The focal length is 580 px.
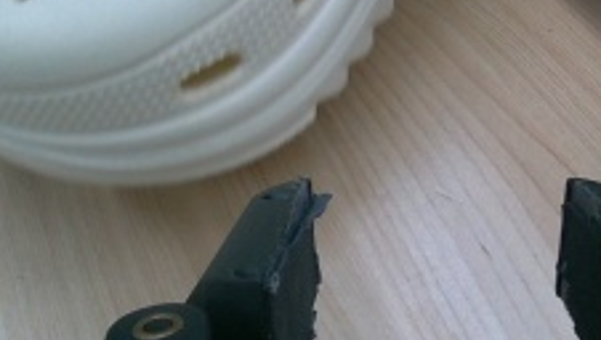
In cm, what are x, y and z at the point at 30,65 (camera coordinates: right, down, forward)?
(-6.3, -2.5, 15.0)

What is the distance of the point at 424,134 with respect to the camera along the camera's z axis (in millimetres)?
221

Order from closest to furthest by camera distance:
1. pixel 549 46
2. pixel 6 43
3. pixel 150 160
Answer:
pixel 6 43
pixel 150 160
pixel 549 46

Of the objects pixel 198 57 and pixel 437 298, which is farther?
pixel 437 298

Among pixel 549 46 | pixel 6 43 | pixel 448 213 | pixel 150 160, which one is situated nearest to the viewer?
pixel 6 43

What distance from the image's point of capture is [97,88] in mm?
154

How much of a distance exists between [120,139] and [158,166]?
0.52 inches

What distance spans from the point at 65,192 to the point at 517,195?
0.167 m

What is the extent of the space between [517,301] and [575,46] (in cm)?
12.0

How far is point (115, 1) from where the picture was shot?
0.144 meters

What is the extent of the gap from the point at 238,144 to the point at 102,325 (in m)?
0.078

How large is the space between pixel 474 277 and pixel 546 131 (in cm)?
6.9

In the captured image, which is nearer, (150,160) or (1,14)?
(1,14)

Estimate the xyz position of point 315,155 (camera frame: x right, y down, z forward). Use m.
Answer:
(0.006, -0.005, 0.223)

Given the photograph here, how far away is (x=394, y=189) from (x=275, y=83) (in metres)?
0.067

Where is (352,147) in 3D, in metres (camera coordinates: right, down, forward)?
(0.020, -0.009, 0.223)

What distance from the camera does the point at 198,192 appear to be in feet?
0.728

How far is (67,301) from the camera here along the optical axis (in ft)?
0.677

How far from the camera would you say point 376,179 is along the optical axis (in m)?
0.213

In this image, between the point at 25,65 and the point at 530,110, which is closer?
the point at 25,65

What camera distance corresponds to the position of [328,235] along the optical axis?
204 millimetres

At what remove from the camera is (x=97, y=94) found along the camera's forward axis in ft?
0.509

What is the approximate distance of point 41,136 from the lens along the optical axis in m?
0.173
